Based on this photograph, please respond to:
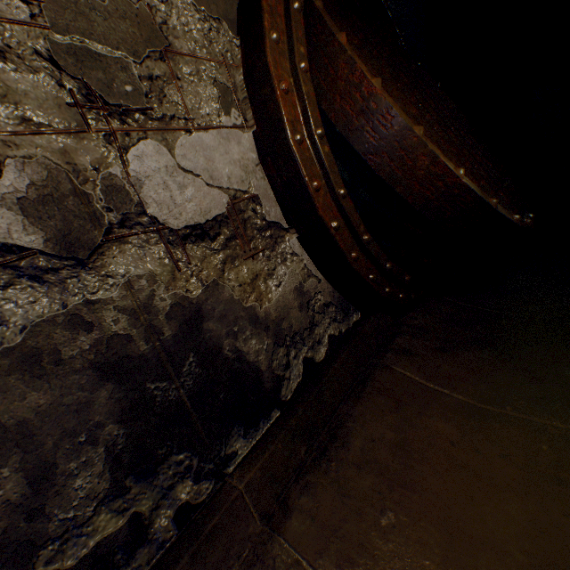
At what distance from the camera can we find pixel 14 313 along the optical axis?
0.83 metres

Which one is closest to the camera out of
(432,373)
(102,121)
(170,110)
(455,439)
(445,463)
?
(102,121)

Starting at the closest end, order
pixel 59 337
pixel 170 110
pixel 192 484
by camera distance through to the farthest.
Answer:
1. pixel 59 337
2. pixel 192 484
3. pixel 170 110

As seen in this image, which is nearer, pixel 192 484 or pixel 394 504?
pixel 192 484

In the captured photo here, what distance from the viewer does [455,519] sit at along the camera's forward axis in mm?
1254

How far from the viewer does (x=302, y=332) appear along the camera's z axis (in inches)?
69.7

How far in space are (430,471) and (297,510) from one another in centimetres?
70

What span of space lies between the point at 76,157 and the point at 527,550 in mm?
2232

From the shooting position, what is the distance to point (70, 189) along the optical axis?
37.7 inches

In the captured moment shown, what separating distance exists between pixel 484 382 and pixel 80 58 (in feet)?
8.81

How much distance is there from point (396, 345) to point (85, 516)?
202 cm

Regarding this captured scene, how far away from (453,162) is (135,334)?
2217 millimetres

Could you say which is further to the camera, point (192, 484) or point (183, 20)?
point (183, 20)

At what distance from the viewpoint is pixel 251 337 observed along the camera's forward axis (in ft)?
4.82

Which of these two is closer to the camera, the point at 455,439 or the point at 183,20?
the point at 183,20

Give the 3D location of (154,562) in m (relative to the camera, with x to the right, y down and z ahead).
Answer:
(-0.47, 1.00, 1.03)

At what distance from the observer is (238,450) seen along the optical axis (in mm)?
1339

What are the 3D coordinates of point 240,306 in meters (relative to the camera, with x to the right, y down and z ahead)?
(-0.22, 0.11, 1.44)

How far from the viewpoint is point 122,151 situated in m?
1.09

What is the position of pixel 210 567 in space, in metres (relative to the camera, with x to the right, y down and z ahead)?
(-0.28, 1.06, 1.07)

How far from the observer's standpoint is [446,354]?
217 cm

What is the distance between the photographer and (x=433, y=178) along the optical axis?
5.01 ft

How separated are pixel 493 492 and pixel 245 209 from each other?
71.5 inches
